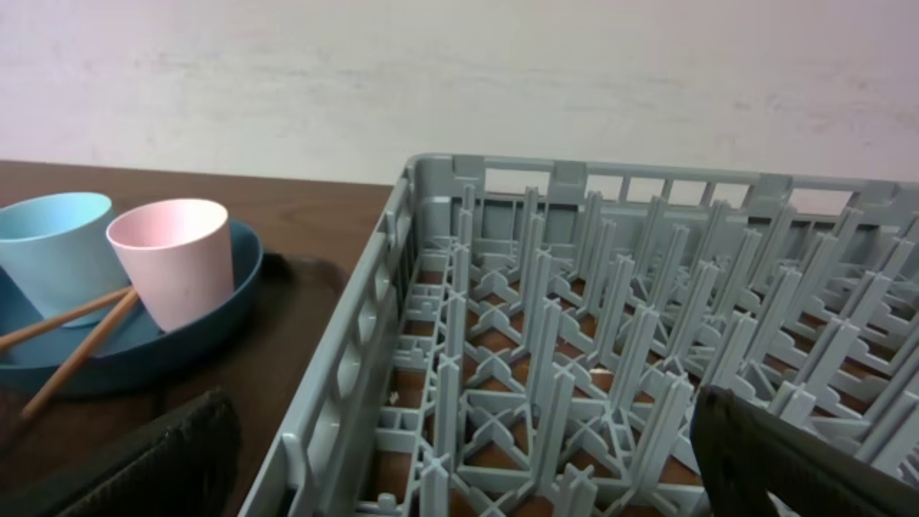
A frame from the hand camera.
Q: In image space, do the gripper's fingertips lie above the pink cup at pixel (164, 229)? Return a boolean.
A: false
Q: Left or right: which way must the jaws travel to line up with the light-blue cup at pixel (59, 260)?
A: left
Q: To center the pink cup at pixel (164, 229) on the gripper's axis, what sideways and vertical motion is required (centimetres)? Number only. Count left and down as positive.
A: [21.9, 5.4]
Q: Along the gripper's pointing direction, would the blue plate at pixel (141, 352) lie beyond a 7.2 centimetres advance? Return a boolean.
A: true
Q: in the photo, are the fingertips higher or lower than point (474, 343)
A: lower
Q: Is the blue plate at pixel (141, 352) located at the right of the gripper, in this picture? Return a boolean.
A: false
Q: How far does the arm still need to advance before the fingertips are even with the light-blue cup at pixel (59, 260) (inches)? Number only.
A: 8.2
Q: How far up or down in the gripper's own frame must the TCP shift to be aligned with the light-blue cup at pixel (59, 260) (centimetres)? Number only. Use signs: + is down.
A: 6.1
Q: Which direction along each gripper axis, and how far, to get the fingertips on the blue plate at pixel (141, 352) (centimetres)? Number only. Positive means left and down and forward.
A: [19.1, 9.8, 15.7]
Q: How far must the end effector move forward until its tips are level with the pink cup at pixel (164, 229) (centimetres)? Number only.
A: 24.9
